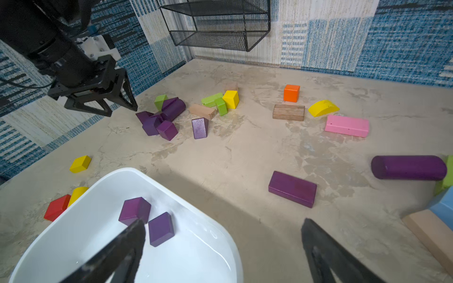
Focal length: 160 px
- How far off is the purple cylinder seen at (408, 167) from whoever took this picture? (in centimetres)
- 19.8 cm
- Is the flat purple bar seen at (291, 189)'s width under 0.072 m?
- yes
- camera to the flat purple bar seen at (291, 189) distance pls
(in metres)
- 0.223 m
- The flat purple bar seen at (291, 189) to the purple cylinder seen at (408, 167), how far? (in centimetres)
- 14.1 cm
